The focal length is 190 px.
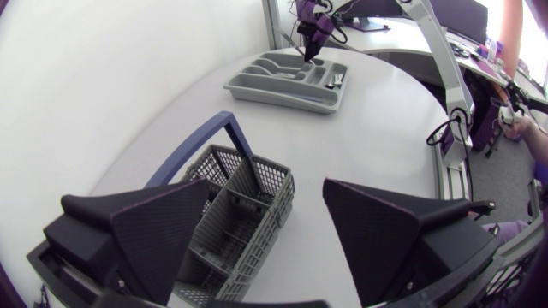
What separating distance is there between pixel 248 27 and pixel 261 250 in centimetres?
116.6

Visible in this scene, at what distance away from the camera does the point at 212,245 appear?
0.832 ft

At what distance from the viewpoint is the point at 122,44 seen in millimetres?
458

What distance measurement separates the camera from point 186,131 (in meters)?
0.558

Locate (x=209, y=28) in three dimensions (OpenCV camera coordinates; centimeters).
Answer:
(-26.8, -52.6, 78.5)

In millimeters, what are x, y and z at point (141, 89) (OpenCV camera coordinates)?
(-450, -182, 584)

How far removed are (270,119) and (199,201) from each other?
44.6 centimetres

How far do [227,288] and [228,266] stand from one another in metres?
0.044

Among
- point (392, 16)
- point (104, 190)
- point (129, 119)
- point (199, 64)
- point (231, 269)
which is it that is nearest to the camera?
point (231, 269)

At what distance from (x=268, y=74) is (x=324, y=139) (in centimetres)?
34.0

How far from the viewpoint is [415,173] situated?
329mm

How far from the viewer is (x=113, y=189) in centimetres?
43.6

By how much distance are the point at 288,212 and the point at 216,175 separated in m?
0.148

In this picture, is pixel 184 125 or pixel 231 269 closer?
pixel 231 269

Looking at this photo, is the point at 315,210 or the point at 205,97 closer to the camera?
the point at 315,210

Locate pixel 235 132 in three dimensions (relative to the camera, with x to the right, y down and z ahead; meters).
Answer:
(-0.038, -0.009, 0.242)

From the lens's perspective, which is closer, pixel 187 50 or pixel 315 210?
pixel 315 210

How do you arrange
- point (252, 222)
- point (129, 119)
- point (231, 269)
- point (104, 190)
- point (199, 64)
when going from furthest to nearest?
point (199, 64), point (129, 119), point (104, 190), point (252, 222), point (231, 269)

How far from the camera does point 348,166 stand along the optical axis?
0.381 metres

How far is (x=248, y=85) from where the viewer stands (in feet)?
2.136

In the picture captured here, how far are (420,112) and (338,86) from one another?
0.927 feet

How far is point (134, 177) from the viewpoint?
0.457m

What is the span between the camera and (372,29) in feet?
3.402
